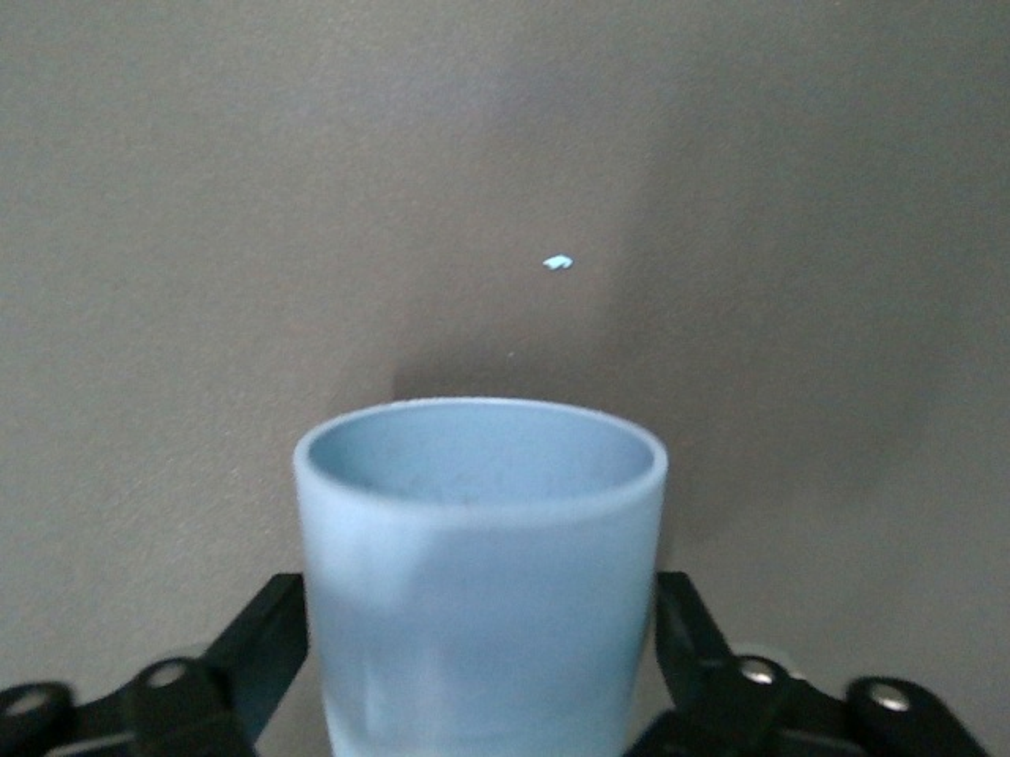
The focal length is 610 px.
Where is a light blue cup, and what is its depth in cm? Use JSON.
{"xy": [482, 529], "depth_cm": 10.2}
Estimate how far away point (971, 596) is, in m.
0.185
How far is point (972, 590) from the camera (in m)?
0.185
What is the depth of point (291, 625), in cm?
14.2
